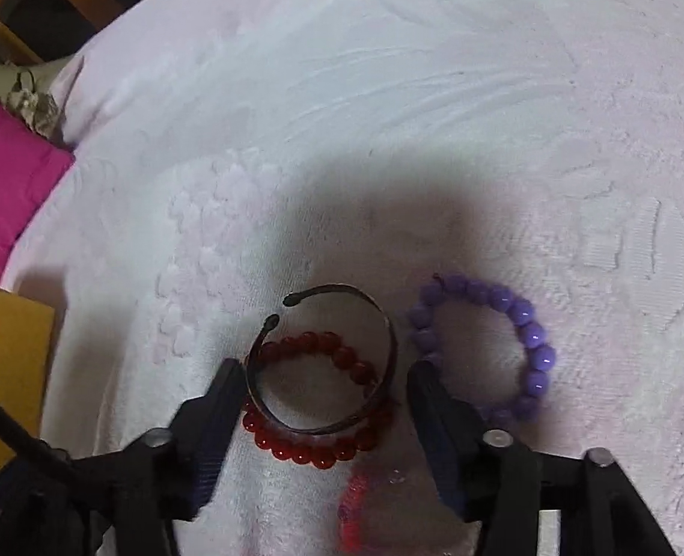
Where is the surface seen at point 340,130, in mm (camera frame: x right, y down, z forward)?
(0, -81, 192)

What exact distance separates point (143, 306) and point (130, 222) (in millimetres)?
85

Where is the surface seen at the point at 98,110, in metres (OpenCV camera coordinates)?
(-0.376, -0.261, 0.444)

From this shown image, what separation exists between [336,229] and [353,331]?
4.8cm

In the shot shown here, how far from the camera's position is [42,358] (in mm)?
225

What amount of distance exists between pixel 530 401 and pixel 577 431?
0.86 inches

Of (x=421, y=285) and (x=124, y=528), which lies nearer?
(x=124, y=528)

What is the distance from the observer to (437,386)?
3.83 inches

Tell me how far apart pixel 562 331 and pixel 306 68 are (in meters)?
0.234

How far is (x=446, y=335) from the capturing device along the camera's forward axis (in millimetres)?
130

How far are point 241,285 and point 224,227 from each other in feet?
0.134

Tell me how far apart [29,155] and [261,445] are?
581 mm

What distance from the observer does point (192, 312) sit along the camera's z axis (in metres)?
0.184

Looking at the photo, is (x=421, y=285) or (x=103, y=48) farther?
(x=103, y=48)

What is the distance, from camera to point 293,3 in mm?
317

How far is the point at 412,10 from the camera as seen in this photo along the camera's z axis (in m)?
0.226

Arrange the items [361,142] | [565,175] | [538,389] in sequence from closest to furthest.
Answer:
[538,389], [565,175], [361,142]

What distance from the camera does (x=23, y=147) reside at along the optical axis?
0.395m

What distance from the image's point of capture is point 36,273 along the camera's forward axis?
0.314 meters

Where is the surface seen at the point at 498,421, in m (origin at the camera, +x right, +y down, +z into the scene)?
(0.053, 0.048, 0.111)

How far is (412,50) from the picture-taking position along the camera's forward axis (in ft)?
0.662

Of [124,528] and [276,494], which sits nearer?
[124,528]

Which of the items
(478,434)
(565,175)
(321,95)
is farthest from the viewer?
(321,95)
